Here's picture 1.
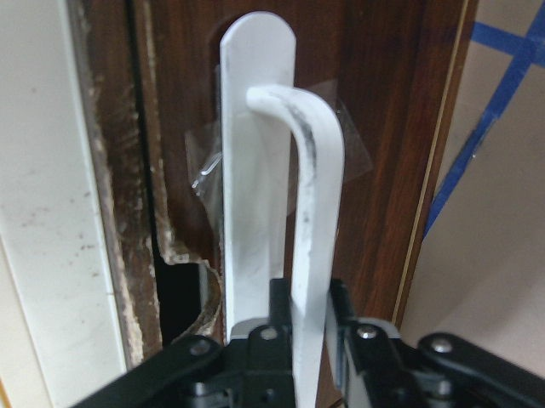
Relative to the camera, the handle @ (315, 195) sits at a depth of one hundred seventeen millimetres.
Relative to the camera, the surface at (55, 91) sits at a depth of one hundred four millimetres.
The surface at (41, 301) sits one hundred twenty-five millimetres from the camera.
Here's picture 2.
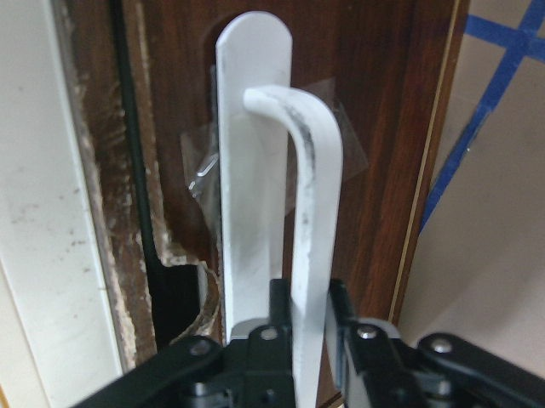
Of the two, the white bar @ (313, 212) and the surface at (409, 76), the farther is the surface at (409, 76).
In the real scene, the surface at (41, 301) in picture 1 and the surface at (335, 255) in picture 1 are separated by one hundred thirty-nine millimetres, point to point.
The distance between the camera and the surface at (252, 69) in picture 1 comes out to one hundred twenty-five millimetres.
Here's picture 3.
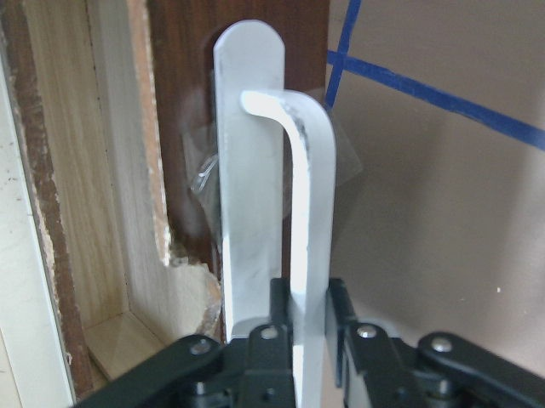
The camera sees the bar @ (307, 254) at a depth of one hundred twenty-six millimetres.
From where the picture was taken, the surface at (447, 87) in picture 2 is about two hundred thirty-one millimetres away.
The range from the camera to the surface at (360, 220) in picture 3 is three hundred sixteen millimetres.
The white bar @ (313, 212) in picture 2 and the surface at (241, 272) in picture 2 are forty-five millimetres apart.
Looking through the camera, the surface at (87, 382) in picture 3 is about two hundred fifty-five millimetres away.
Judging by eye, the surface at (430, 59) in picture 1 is two hundred four millimetres from the camera.
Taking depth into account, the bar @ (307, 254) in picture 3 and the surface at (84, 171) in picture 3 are two hundred ninety-six millimetres apart.
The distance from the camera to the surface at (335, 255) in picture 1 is two hundred fifteen millimetres.
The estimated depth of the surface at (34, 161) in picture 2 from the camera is one hundred twelve millimetres.
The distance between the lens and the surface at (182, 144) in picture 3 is one hundred twenty-three millimetres.
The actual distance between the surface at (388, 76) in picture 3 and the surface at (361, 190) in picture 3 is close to eighty-six millimetres.
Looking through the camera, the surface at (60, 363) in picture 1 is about one hundred thirty-seven millimetres away.
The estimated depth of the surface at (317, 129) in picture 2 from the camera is one hundred eleven millimetres.
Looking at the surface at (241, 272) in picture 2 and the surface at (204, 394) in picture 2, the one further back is the surface at (241, 272) in picture 2.
